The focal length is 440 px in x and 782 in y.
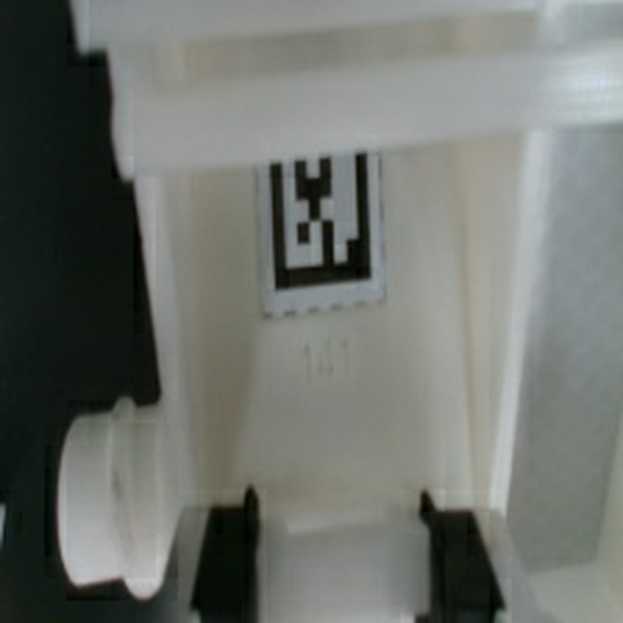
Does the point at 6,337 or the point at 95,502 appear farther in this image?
the point at 6,337

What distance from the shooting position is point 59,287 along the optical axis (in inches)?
4.64

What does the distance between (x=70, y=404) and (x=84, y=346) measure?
12mm

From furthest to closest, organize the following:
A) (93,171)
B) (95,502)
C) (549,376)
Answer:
(549,376), (93,171), (95,502)

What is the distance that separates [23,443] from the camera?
0.128 metres

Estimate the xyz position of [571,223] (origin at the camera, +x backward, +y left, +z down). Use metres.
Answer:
(-0.123, -0.071, -0.013)

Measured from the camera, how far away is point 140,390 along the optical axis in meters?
0.127

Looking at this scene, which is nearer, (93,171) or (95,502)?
(95,502)

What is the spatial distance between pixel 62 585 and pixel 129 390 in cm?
4.8

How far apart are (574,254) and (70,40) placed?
13.6cm

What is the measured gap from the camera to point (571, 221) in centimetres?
12.3

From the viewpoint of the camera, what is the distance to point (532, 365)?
0.133 meters

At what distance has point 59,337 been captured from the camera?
4.78 inches

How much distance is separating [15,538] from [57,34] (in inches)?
3.48

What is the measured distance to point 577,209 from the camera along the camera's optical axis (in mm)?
122

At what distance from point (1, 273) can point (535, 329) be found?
5.84 inches

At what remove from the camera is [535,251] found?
124mm

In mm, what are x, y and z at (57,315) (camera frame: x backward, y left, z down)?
(-120, 70, 1)

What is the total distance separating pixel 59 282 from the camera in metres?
0.117

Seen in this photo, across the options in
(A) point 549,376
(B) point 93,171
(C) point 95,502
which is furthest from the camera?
(A) point 549,376

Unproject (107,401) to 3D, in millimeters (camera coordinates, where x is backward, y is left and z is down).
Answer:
(-127, 60, 15)

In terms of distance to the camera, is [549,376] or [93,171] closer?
[93,171]
